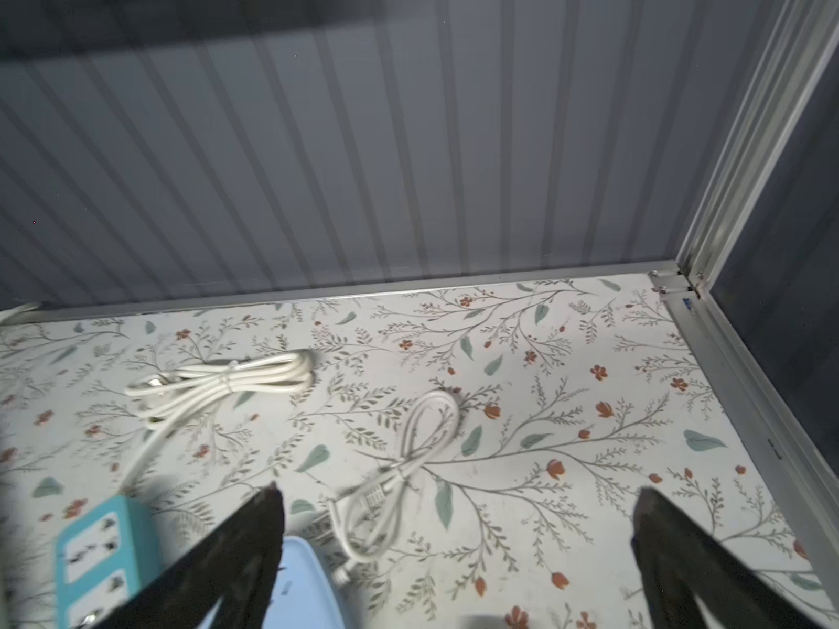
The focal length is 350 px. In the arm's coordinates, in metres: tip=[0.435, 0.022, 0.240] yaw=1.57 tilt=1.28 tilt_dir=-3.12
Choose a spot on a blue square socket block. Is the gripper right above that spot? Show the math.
Blue square socket block: pixel (108, 562)
Where the gripper would land: (485, 627)
Offset right in the picture ≈ -0.277 m
Offset up in the picture ≈ 0.037 m
Picture right, in the arm's axes = (cos(yaw), sin(yaw)) = (cos(1.57), sin(1.57)) = (0.001, 1.000)
Picture up, in the arm's axes = (-sin(yaw), cos(yaw)) = (-1.000, 0.001)
Move = offset right · picture right + offset up · picture up = -0.277 · (0.001, 1.000) + 0.037 · (-1.000, 0.001) = (-0.037, -0.277) m
New position = tip + move = (0.435, 0.022) + (-0.037, -0.277) = (0.398, -0.255) m
Distance to move = √((-0.037)² + (-0.277)²) = 0.279 m
Lined up (within 0.02 m)? 0.279 ≥ 0.02, so no
